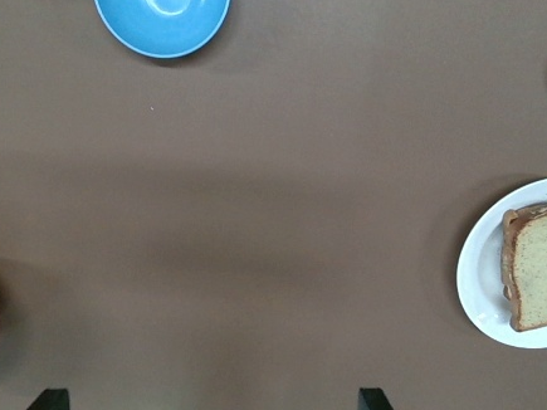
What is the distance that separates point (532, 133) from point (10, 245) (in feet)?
2.117

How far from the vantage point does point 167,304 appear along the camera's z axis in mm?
624

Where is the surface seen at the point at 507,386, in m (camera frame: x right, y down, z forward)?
(0.322, 0.251, 0.683)

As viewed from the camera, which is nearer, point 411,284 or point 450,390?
point 411,284

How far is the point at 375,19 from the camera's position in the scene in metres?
0.538

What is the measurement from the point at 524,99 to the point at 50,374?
27.30 inches

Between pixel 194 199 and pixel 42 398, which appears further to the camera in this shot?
pixel 194 199

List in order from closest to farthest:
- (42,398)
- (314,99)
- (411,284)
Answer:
(42,398), (314,99), (411,284)

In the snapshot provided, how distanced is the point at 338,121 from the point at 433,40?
0.436ft

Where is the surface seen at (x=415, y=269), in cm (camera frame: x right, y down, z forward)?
(17.9, 8.2, 62.6)

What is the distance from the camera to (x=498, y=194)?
1.975 ft

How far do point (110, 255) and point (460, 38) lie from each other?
48.3 centimetres

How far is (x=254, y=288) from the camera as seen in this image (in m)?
0.622

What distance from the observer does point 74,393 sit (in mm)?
657

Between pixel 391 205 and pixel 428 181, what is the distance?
2.00 inches

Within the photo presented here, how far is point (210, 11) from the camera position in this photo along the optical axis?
500 mm

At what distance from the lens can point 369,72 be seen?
0.554 metres

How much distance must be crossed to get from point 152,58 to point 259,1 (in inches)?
5.20

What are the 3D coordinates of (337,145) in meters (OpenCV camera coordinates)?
(0.074, -0.069, 0.575)

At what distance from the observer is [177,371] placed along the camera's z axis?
653 millimetres

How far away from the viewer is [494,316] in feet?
2.072

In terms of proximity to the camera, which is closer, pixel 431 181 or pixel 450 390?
pixel 431 181

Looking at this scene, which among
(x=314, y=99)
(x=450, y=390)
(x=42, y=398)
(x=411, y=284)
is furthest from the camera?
(x=450, y=390)
